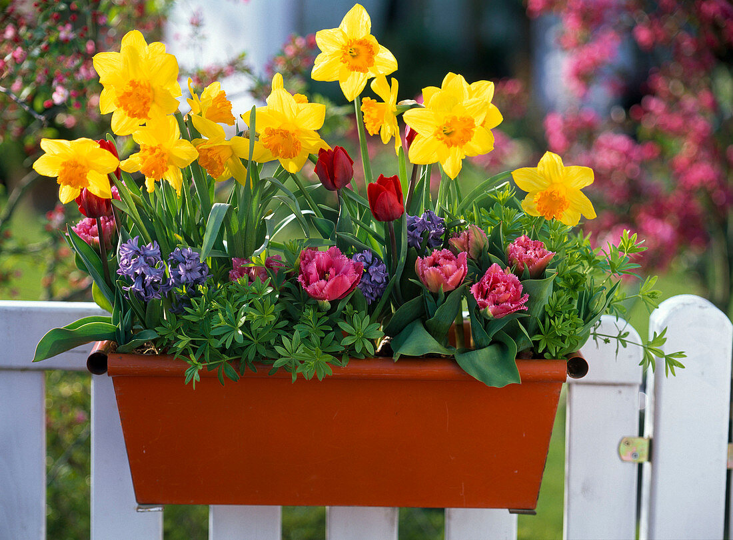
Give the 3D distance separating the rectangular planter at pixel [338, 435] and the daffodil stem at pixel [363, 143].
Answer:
12.5 inches.
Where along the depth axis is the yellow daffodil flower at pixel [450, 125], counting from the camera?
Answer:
40.5 inches.
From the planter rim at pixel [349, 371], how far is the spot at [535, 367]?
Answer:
7.6 inches.
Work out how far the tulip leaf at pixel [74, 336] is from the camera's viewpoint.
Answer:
41.5 inches.
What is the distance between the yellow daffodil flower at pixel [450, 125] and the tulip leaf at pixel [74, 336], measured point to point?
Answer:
17.6 inches.
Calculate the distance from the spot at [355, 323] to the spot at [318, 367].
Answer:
2.3 inches.
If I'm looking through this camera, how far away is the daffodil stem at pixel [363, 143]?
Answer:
43.1 inches.
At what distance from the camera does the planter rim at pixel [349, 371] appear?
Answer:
41.1 inches.
